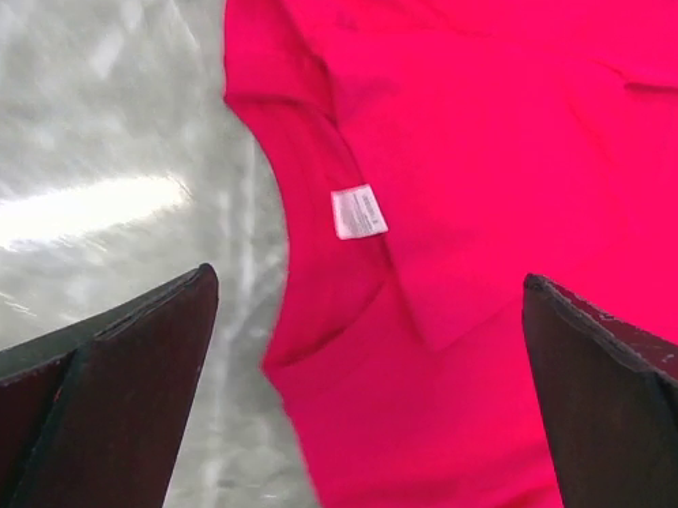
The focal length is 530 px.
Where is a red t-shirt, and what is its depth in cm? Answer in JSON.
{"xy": [610, 134], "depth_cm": 35.8}
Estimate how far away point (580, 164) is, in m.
0.348
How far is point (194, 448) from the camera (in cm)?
27.2
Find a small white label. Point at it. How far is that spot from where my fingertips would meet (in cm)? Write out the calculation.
Where the fingertips would meet: at (367, 283), depth ≈ 14.9 cm
Small white label: at (358, 217), depth ≈ 28.2 cm
Ahead = object depth - fingertip depth = 28.2 - 14.9 = 13.3 cm
Right of the fingertips ≈ -1.0 cm
Down from the fingertips ≈ -1.9 cm
Straight-line distance = √(ahead² + right² + down²) = √(13.3² + (-1.0)² + (-1.9)²) = 13.5 cm
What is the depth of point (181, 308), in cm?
12.5
